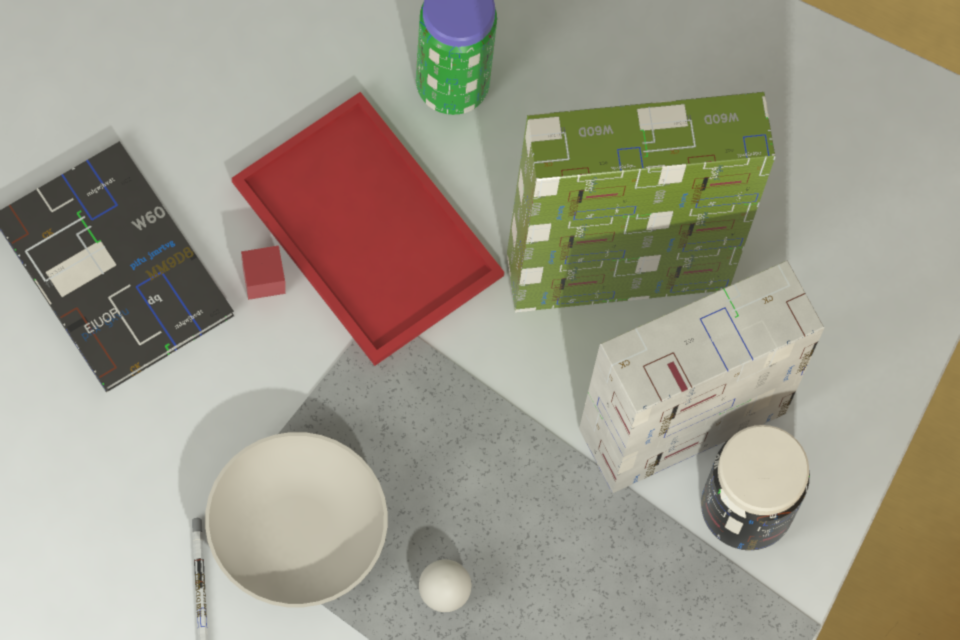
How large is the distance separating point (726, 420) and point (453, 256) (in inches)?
11.15

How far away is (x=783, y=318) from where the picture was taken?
241.0 centimetres

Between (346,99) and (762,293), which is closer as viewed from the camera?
(762,293)

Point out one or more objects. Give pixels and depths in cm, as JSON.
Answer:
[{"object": "box", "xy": [698, 375], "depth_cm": 239.1}, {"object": "jar", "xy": [755, 487], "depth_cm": 247.5}]

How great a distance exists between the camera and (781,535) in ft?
8.40

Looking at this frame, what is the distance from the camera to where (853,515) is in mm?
2590

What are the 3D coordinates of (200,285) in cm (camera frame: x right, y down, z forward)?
(-23.5, -2.9, 261.9)

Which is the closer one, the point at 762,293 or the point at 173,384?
the point at 762,293

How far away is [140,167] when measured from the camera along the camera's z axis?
266.6cm

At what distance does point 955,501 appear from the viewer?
3385 millimetres

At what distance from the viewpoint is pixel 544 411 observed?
8.557 feet

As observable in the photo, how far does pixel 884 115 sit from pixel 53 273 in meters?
0.73

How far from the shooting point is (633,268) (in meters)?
2.57

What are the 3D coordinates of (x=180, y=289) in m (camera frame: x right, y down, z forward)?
(-0.252, -0.026, 2.617)

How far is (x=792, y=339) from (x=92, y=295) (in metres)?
0.60

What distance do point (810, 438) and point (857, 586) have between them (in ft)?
2.53

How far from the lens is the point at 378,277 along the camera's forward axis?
263.6 centimetres
